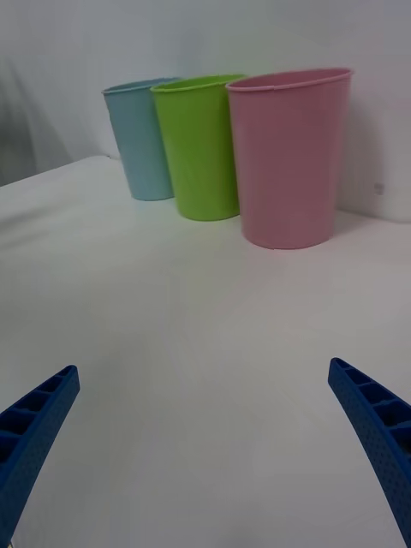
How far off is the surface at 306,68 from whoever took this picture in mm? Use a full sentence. Relative to the camera, the surface at 306,68 sits at a depth of 516 mm.
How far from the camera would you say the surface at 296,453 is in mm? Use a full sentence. Relative to the camera, the surface at 296,453 sits at a depth of 261 mm.
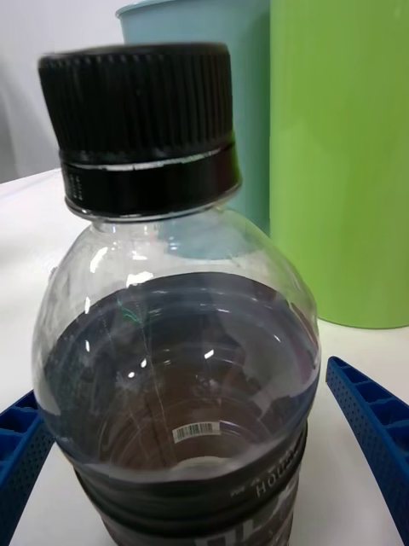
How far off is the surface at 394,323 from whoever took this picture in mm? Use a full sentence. Relative to the camera, the surface at 394,323 sits at a depth of 242 mm.
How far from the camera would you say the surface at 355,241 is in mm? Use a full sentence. Relative to the camera, the surface at 355,241 sits at a depth of 214 mm.
